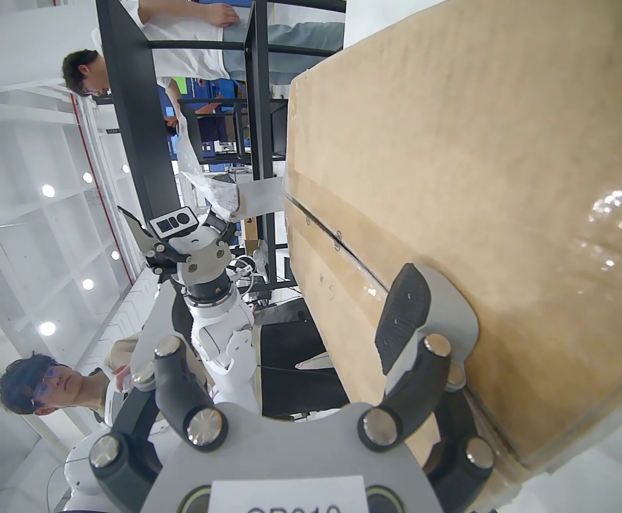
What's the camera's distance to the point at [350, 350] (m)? Estimated at 0.186 m.
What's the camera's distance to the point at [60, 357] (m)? Estimated at 3.606 m.
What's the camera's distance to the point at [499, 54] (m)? Estimated at 0.062 m.
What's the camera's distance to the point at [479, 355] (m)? Estimated at 0.079 m.
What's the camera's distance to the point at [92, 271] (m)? Estimated at 4.348 m.
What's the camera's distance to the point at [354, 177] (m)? Estimated at 0.149 m.
